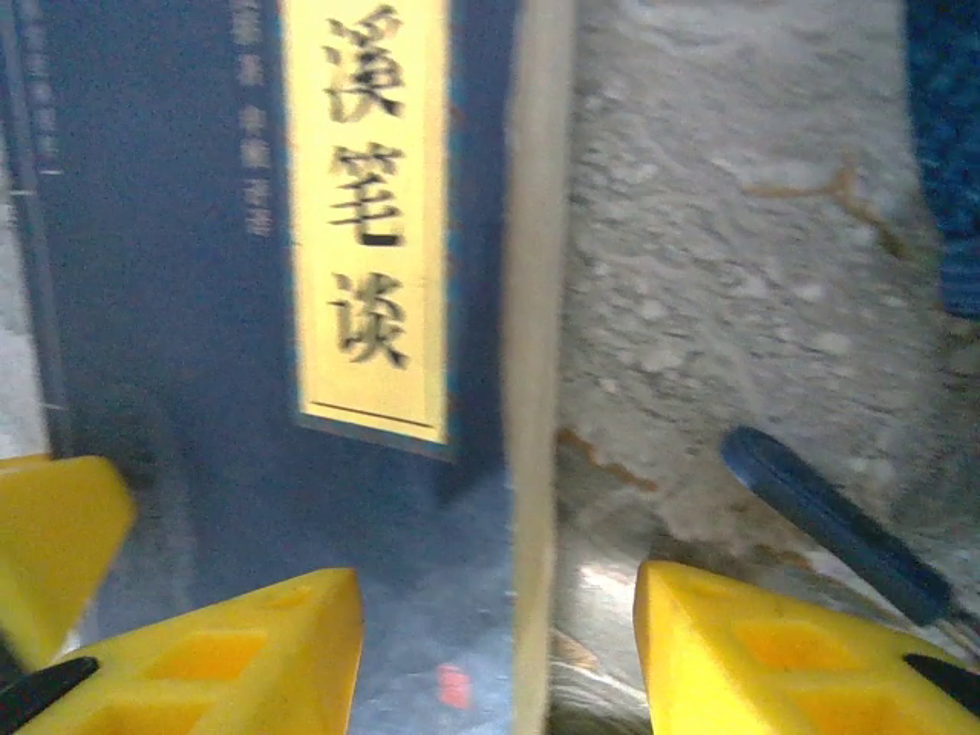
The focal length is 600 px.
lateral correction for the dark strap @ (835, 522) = Right by 4.5 cm.
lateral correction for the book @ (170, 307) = Left by 6.6 cm.
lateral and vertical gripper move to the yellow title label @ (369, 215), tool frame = Left by 2.1 cm; up by 5.3 cm.
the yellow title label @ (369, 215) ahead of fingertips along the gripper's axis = 3.0 cm.
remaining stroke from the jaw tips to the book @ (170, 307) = 4.5 cm.
